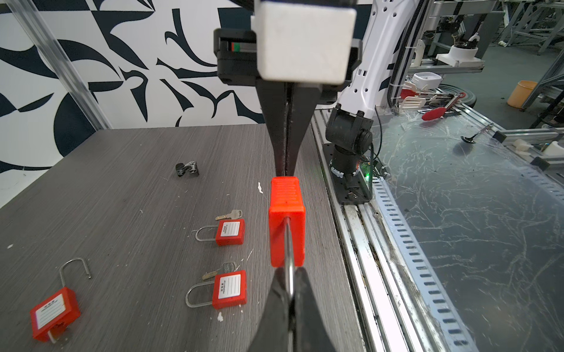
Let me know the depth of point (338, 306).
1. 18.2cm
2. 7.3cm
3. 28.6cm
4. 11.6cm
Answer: 3.
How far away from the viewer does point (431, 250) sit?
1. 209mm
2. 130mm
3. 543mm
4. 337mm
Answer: 4.
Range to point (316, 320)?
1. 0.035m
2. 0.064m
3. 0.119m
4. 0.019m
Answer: 2.
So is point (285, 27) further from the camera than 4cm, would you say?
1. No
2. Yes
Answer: 2.
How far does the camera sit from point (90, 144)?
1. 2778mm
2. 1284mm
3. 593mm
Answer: 3.
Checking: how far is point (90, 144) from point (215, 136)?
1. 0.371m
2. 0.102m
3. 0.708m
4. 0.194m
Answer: 1.
